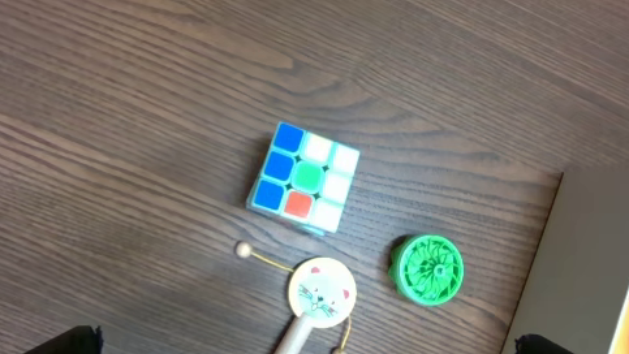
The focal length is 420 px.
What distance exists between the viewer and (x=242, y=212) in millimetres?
309

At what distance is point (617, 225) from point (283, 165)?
240 millimetres

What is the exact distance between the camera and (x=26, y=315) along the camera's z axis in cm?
27.1

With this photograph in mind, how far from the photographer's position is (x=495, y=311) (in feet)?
1.106

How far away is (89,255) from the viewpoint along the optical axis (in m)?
0.284

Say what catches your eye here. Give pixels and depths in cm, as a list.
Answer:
- green round disc [427, 270]: 30.7 cm
- coloured puzzle cube [304, 175]: 26.3 cm

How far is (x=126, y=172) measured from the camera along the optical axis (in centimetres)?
29.7

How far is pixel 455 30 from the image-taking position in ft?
1.199

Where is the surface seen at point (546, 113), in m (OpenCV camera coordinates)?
(0.202, -0.055, 0.372)

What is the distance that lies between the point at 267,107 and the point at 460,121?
16.0 centimetres

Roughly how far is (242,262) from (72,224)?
0.119 m

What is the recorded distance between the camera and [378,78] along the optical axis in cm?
34.5

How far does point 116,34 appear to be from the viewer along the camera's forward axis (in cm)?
30.9

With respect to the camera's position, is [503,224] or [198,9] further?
[503,224]

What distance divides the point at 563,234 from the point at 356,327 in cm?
18.4

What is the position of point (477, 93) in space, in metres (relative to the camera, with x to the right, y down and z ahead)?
(0.137, -0.071, 0.362)

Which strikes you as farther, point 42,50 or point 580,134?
point 580,134

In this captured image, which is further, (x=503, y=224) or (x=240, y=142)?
(x=503, y=224)
